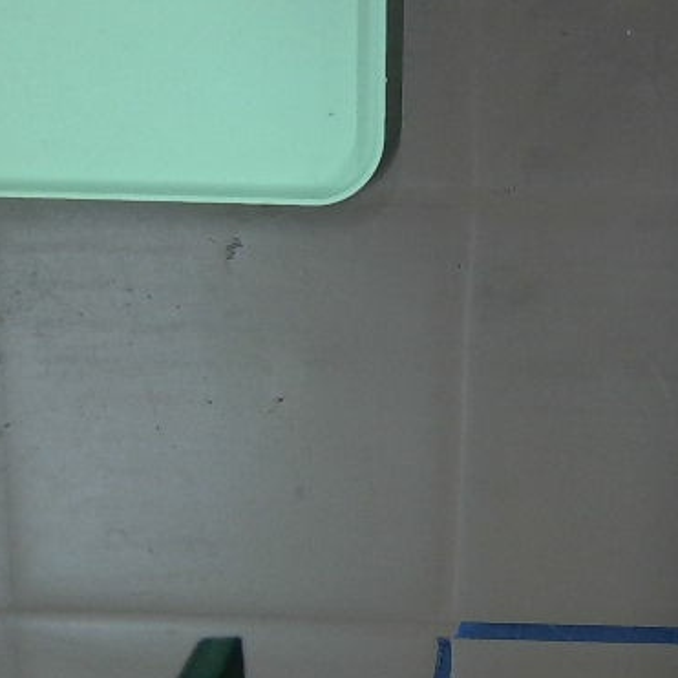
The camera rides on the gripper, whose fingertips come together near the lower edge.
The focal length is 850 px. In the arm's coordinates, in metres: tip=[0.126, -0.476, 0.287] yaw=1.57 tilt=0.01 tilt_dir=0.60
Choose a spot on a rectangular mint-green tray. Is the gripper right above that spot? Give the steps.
Rectangular mint-green tray: at (42, 53)
Spot straight below the gripper: (458, 397)
Offset right in the image: about -0.198 m
Offset up in the image: about 0.177 m
Image right, in the arm's axes = (cos(yaw), sin(yaw)) = (cos(1.57), sin(1.57)) = (0.001, 1.000)
Image up, in the arm's axes = (-sin(yaw), cos(yaw)) = (-1.000, 0.001)
Move = offset right * image right + offset up * image up = -0.198 * (0.001, 1.000) + 0.177 * (-1.000, 0.001) = (-0.177, -0.198) m
Goal = tip + move = (0.126, -0.476) + (-0.177, -0.198) = (-0.051, -0.674) m
Length of the move = sqrt((-0.177)^2 + (-0.198)^2) = 0.266 m
Lined up (within 0.02 m)? 0.266 >= 0.02, so no
